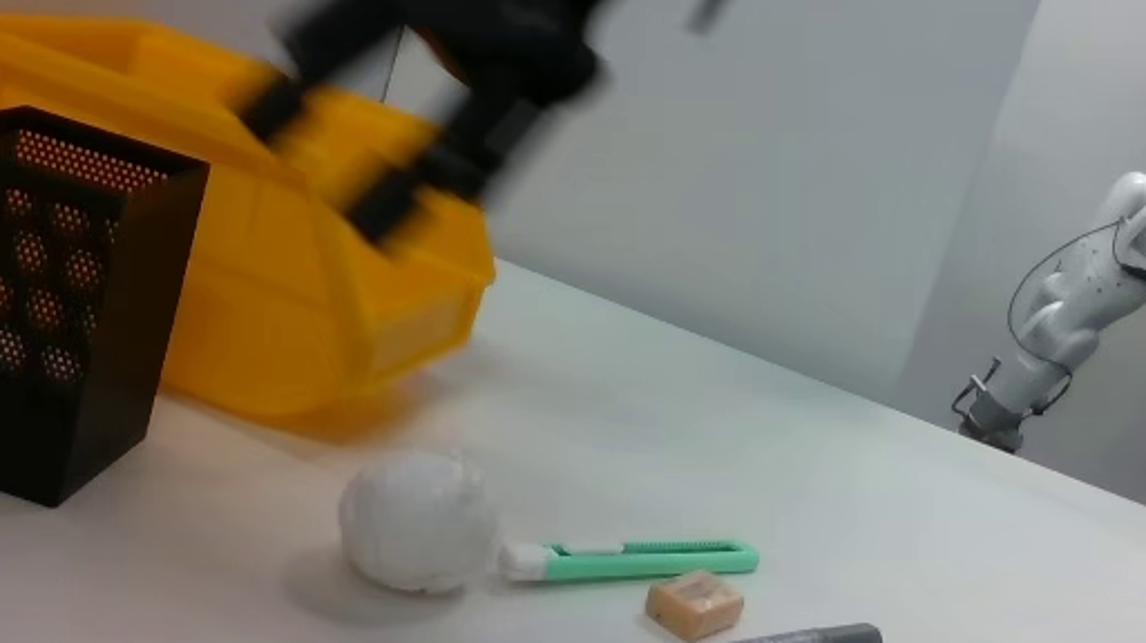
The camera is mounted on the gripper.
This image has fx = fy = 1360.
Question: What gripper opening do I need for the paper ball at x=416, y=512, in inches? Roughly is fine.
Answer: About 2 inches

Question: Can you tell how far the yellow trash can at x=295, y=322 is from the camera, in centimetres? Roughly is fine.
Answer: About 53 centimetres

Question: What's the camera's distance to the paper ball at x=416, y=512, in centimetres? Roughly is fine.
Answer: About 44 centimetres

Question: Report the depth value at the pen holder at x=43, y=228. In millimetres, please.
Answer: About 426 millimetres

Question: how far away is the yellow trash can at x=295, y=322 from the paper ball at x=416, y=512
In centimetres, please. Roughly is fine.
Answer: About 12 centimetres

